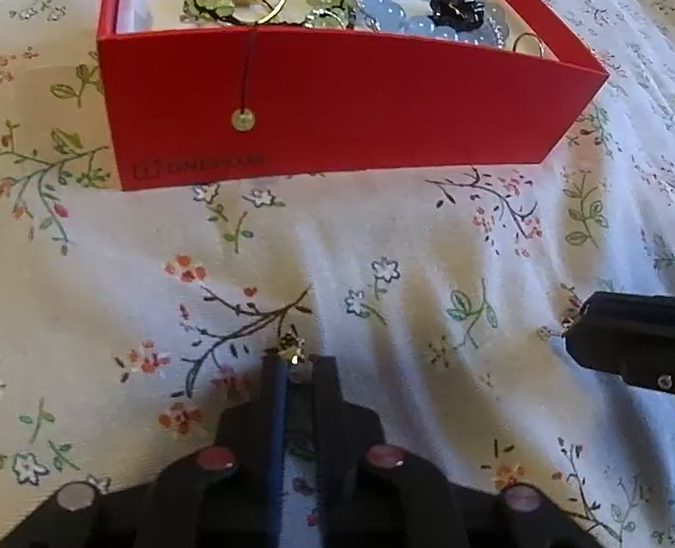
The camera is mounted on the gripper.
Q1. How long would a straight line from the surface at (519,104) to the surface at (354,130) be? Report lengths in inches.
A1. 2.5

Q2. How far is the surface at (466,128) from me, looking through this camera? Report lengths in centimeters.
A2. 15.1

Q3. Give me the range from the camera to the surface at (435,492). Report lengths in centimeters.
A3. 7.1

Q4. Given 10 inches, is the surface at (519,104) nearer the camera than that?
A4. yes

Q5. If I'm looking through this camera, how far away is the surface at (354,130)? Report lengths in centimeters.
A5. 13.6

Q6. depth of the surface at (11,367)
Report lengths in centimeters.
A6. 9.6

